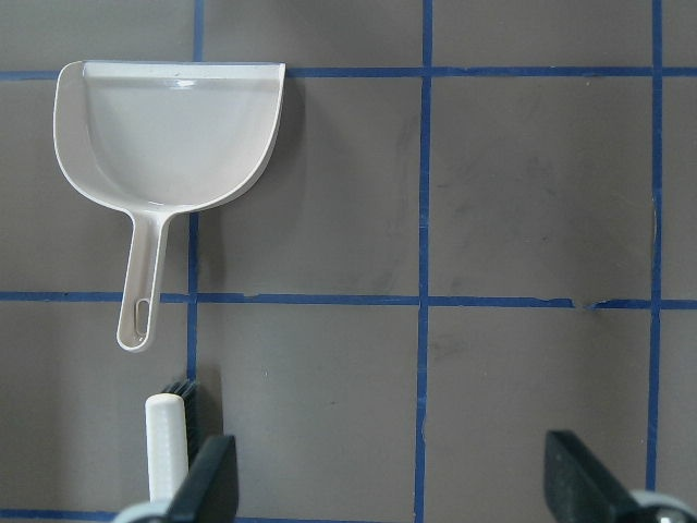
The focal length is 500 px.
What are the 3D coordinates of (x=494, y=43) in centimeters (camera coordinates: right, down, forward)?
(14.4, -22.2, 51.9)

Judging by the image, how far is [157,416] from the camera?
1.570ft

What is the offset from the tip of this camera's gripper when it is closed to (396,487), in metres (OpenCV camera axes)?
(0.033, 0.181, 0.369)

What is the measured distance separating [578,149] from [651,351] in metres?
0.22

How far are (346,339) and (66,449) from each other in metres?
0.33

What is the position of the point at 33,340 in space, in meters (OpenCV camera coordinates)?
(-0.347, 0.089, 0.541)

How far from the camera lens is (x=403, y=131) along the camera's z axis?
52.4cm

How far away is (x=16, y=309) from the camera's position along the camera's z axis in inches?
21.28

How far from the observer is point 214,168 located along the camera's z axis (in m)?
0.53

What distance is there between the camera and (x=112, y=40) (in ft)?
1.76

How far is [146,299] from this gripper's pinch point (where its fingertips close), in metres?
0.37

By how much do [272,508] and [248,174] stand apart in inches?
13.81

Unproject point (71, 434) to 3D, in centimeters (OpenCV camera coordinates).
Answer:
(-30.7, 19.1, 54.3)

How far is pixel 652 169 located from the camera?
1.683 ft

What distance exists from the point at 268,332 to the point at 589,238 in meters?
0.35

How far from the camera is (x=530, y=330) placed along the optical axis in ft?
1.71

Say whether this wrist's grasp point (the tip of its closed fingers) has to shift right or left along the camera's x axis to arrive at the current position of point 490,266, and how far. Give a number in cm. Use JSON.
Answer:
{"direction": "right", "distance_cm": 13.0}

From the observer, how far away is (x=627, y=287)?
516mm

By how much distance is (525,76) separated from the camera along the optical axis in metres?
0.52

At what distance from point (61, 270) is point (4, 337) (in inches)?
3.78

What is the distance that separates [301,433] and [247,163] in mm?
290

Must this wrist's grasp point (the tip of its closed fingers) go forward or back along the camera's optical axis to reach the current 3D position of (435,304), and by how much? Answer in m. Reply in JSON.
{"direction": "forward", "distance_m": 0.365}
